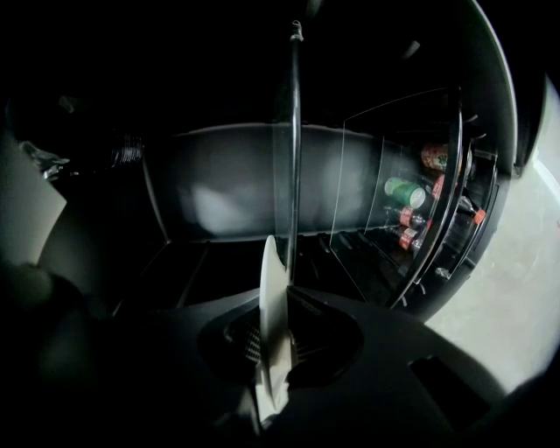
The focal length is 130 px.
Which is closer to where the photo was taken from, pixel [347, 141] or pixel [178, 157]?
pixel [178, 157]
What's the distance from my viewpoint to pixel [356, 203]? (Unit: m)
0.358 meters
please estimate depth for pixel [226, 227]
(Unit: m)
0.332 meters
Determine the distance from pixel [321, 206] to pixel [379, 157]. (Unit: m)
0.222 meters
Please determine how far apart pixel [342, 182] and pixel [356, 203] are. (Unit: m)
0.082 meters
